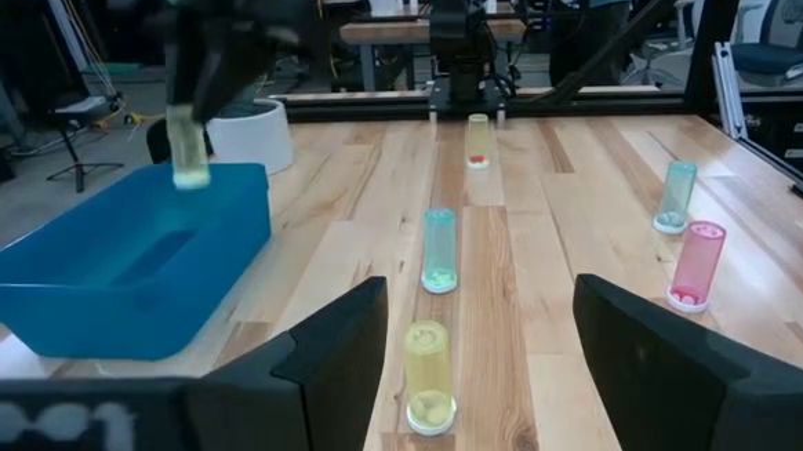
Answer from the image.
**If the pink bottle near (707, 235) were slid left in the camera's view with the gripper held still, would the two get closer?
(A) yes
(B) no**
(A)

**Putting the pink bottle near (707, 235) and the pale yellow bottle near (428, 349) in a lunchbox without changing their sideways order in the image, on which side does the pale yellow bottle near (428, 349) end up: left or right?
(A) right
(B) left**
(B)

